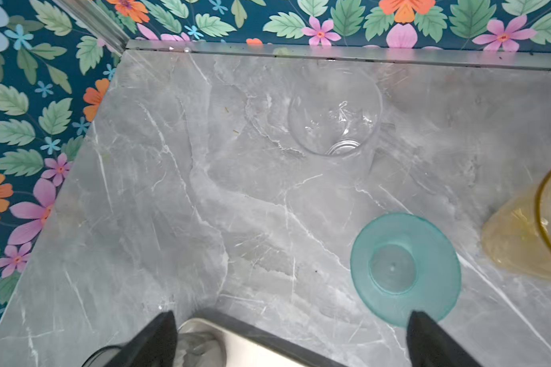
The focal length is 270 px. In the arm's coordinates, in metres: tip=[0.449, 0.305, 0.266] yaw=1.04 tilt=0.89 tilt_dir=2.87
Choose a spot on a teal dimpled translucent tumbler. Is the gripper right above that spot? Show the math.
Teal dimpled translucent tumbler: at (405, 267)
Where the gripper would land: (349, 298)
Offset right in the picture ≈ 0.055 m
Offset up in the picture ≈ 0.024 m
Picture right, in the arm's axes = (cos(yaw), sin(yaw)) = (cos(1.04), sin(1.04)) = (0.506, 0.862)
Picture up, in the arm's axes = (-sin(yaw), cos(yaw)) = (-0.862, 0.506)
Move = offset right · picture right + offset up · picture up = 0.055 · (0.506, 0.862) + 0.024 · (-0.862, 0.506) = (0.007, 0.060) m
Target = tip + move = (0.449, 0.305) + (0.007, 0.060) = (0.456, 0.365) m
Length of the move = √(0.007² + 0.060²) = 0.060 m
Lined up (within 0.02 m)? 0.060 ≥ 0.02, so no
